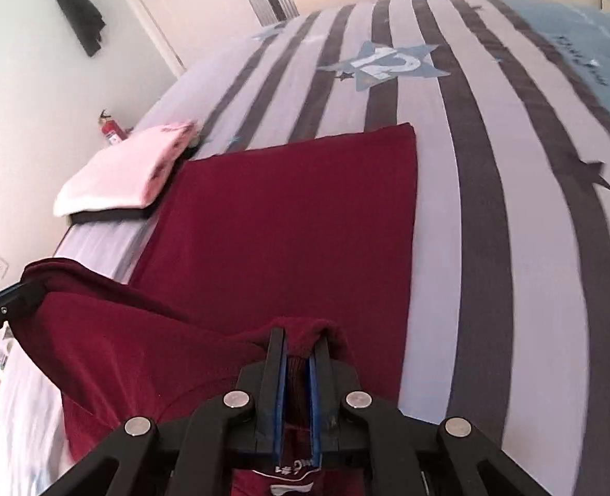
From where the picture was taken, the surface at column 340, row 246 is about 10.3 inches away.
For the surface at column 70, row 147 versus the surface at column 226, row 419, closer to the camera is the surface at column 226, row 419.
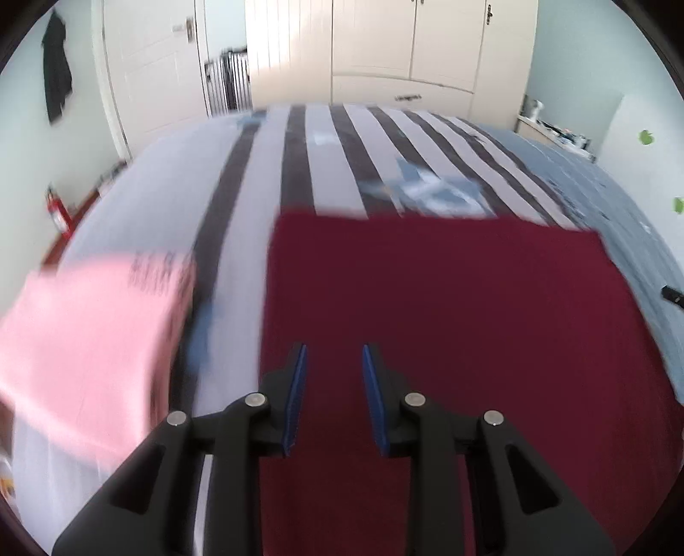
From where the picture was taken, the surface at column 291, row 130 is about 17.6 inches away.
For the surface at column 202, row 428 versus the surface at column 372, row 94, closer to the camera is the surface at column 202, row 428.
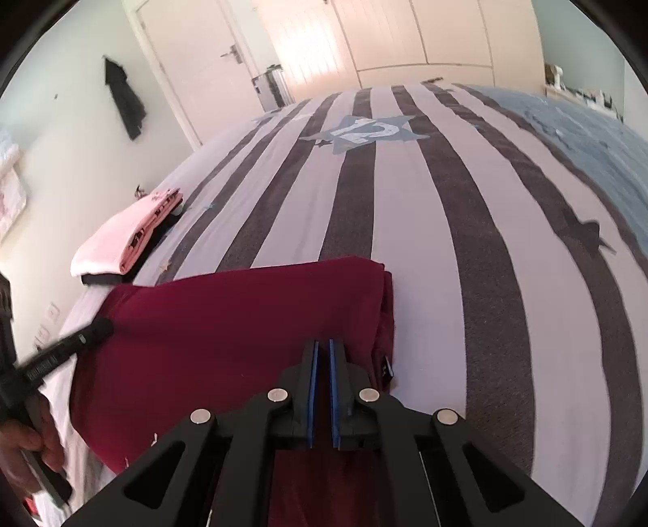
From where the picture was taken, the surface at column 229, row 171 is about 15.5 inches away.
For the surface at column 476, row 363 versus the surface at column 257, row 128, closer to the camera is the surface at column 476, row 363.
